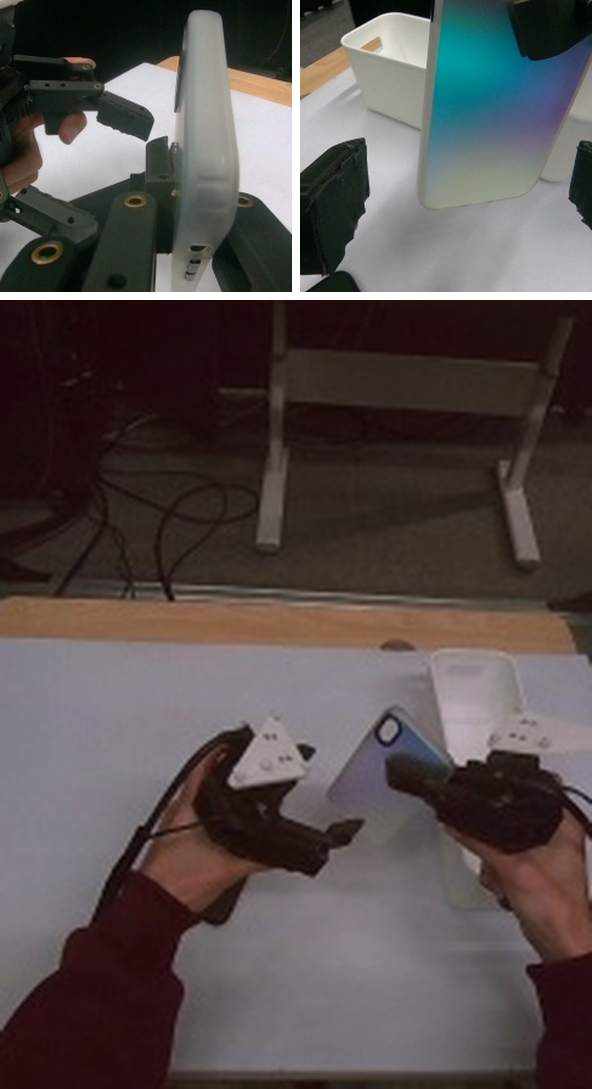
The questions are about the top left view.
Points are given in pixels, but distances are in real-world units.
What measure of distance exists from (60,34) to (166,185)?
112.5 cm

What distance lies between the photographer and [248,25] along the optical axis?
1362 millimetres

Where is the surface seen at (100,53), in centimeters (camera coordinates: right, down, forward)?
(-21.1, -43.0, 121.6)

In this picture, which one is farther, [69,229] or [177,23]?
[177,23]

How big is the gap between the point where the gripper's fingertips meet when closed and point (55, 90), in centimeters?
10.2

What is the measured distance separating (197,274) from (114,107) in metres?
0.121

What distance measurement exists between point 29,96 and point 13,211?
0.078 m

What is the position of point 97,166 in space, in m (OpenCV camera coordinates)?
(-0.073, 0.030, 0.401)

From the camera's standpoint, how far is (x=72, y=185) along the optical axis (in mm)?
381

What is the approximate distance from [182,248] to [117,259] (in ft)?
0.087

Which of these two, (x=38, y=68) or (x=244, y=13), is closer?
(x=38, y=68)

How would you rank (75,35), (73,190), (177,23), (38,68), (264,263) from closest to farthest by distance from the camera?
1. (264,263)
2. (38,68)
3. (73,190)
4. (75,35)
5. (177,23)

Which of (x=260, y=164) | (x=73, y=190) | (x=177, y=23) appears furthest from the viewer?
(x=177, y=23)

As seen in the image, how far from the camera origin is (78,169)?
0.404 meters

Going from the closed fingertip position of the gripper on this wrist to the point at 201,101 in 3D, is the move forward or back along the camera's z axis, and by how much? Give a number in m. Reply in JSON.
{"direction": "back", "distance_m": 0.047}

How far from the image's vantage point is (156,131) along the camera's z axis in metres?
0.431

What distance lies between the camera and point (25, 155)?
0.645 ft

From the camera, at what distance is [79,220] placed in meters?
0.122

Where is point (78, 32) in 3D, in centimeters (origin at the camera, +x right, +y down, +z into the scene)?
(-28.3, -47.7, 110.1)

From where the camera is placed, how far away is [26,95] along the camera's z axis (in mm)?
168

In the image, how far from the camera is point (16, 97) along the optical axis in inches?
6.47

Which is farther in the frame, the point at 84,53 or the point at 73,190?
the point at 84,53

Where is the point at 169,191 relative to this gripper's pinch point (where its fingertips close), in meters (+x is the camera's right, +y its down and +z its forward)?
(-0.002, 0.006, -0.031)

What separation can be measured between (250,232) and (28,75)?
0.173 m

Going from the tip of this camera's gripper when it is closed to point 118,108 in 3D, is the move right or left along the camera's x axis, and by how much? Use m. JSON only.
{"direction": "left", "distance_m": 0.028}

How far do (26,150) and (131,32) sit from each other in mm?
1244

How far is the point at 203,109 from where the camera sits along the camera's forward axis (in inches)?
2.52
